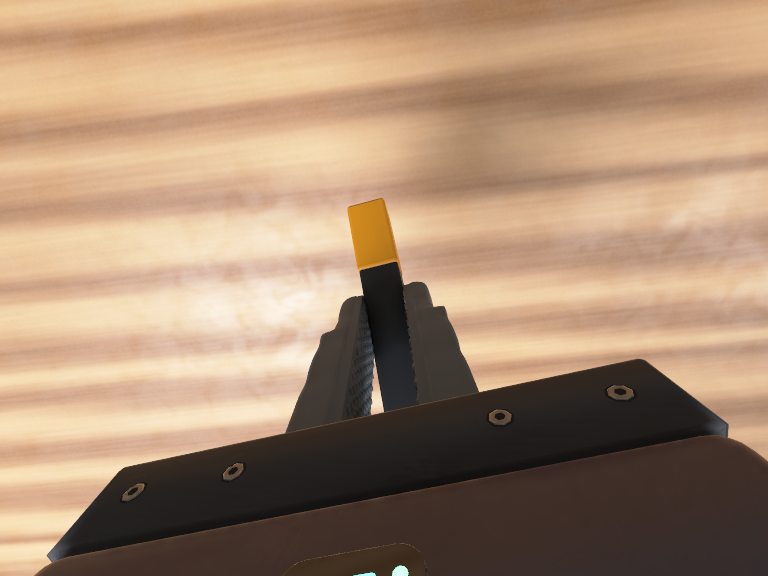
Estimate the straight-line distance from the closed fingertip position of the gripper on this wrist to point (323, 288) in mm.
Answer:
169

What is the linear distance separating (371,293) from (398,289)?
13 mm

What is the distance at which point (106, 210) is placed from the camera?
1.057 ft

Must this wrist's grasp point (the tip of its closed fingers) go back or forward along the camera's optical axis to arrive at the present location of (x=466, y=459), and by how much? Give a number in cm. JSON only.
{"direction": "back", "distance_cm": 12.7}

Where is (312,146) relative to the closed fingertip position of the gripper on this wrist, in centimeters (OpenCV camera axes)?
(-6.2, -12.9, 11.8)

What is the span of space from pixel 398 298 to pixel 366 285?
0.058 ft

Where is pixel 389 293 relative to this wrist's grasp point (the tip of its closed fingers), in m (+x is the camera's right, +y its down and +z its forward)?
(0.000, -0.009, -0.008)

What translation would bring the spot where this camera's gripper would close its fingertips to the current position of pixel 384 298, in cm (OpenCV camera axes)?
(-0.2, -0.7, -0.9)

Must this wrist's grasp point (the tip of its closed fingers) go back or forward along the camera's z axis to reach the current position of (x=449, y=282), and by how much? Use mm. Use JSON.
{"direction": "forward", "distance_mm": 155}

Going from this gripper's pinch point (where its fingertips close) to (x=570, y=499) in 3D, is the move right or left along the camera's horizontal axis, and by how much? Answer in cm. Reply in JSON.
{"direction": "right", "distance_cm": 2.1}

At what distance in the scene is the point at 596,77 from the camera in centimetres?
28.5

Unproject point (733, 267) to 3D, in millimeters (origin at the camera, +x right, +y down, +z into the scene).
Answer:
(317, -19, 333)

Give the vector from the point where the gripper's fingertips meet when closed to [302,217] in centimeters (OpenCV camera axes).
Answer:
(-7.4, -7.4, 13.7)

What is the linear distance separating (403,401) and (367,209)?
0.100 metres

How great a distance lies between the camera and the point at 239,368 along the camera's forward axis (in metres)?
0.373

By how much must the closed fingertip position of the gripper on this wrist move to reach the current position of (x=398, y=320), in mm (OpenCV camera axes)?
(4, 3, -14)

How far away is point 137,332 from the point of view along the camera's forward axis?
0.361 m

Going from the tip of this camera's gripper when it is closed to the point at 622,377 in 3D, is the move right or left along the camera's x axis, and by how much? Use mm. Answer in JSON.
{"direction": "right", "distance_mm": 41}

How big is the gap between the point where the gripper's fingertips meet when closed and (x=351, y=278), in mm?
160

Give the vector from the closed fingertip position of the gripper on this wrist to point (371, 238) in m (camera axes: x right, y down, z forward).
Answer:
(-0.009, -0.037, 0.004)
